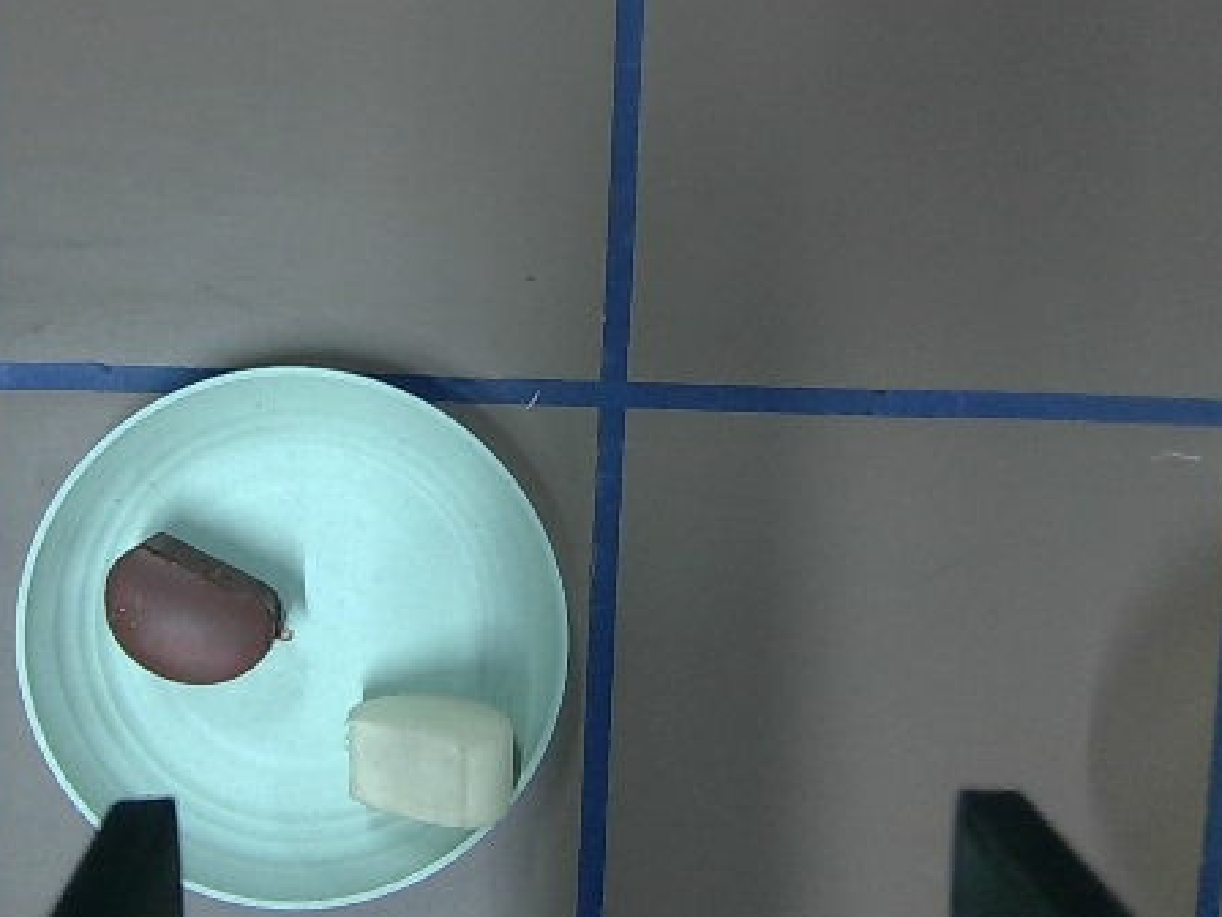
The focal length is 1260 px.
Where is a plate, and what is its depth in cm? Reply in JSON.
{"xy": [323, 478], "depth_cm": 47.7}
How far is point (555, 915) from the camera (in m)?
0.491
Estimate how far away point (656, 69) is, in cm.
46.8
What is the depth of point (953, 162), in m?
0.470
